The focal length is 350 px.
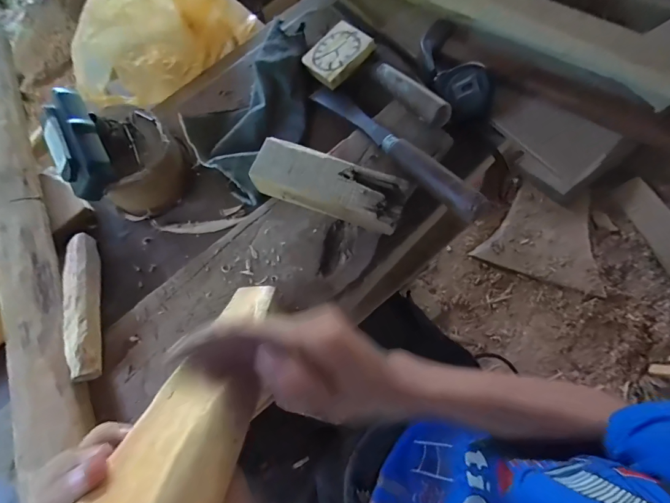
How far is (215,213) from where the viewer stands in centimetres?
40.7

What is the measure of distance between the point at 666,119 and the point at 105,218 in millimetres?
645

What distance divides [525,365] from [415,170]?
0.929 meters

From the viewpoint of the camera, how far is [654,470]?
0.640 ft

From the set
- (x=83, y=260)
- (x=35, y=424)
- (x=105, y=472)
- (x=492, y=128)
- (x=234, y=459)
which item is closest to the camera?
(x=105, y=472)

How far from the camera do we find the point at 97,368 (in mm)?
319

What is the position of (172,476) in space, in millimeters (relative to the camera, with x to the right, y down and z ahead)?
(-66, 92, 142)

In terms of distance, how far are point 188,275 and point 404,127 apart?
29.2 cm

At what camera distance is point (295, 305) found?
0.349m

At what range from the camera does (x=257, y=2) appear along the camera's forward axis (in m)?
1.751

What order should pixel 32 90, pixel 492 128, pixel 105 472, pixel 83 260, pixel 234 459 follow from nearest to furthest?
pixel 105 472 < pixel 234 459 < pixel 83 260 < pixel 492 128 < pixel 32 90

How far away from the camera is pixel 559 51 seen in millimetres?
412

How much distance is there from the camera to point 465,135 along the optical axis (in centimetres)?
40.5

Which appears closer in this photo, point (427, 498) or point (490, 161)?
point (427, 498)

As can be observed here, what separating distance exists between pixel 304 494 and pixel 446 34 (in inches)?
24.10

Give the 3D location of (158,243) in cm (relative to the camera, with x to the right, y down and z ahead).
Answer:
(-20.4, -0.9, 40.1)

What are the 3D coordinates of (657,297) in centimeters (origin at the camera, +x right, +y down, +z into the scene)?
(97.4, 13.8, 104.8)

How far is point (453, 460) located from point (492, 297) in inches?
34.75

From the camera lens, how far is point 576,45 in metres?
0.398

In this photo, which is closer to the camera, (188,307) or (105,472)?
(105,472)

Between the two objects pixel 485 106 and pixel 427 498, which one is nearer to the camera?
pixel 427 498

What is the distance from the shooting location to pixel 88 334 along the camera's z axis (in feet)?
1.069

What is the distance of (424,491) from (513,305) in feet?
2.924
